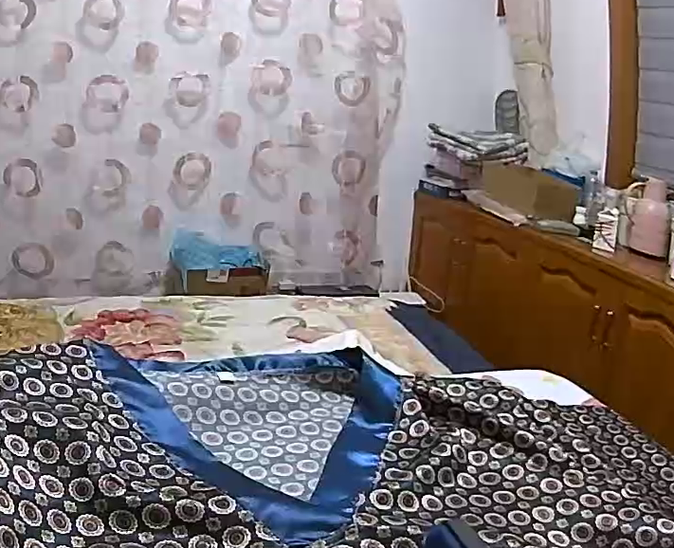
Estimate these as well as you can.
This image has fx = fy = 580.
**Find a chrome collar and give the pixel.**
I don't see any chrome collar in this image.

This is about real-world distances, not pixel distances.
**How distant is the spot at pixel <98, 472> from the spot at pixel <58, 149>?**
1.94 metres

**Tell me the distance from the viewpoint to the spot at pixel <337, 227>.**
2.43 metres

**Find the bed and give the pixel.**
<238, 322>

